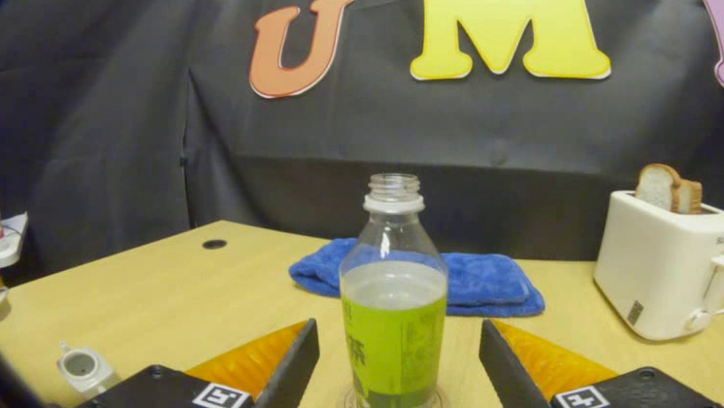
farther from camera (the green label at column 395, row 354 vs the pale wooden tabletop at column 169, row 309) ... pale wooden tabletop
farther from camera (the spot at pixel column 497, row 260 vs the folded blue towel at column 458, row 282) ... spot at pixel column 497, row 260
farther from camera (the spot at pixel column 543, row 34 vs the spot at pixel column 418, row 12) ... spot at pixel column 418, row 12
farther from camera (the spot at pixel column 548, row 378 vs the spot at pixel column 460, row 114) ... spot at pixel column 460, row 114
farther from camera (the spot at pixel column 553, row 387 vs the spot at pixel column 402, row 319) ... spot at pixel column 402, row 319
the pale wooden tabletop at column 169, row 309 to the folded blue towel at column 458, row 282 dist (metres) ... 0.407
